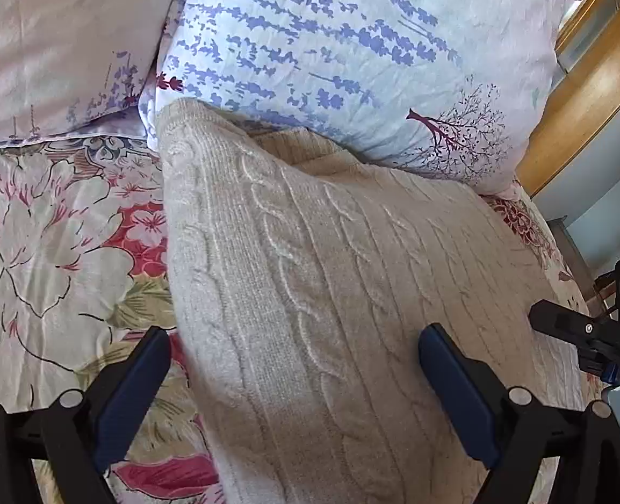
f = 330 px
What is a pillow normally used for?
It supports a person's head while they rest or sleep.
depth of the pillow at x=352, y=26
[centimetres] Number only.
14.8
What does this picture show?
A beige cable-knit item lies on a floral-patterned bed in front of pillows, with black and blue gripper fingers in the foreground.
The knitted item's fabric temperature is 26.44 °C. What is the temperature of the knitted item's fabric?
26.44 °C
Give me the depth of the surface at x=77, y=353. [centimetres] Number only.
9.9
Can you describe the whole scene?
A beige knitted item with cable patterns is spread over bedding printed with large flowers in red, pink, green and cream. Behind it are pale pillows, one decorated with blue-purple sprigs and a dark red tree. Dark gripper fingers with blue pads reach in from the bottom, and some wood trim is visible at the upper right.
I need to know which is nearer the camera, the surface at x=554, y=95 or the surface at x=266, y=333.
surface at x=266, y=333
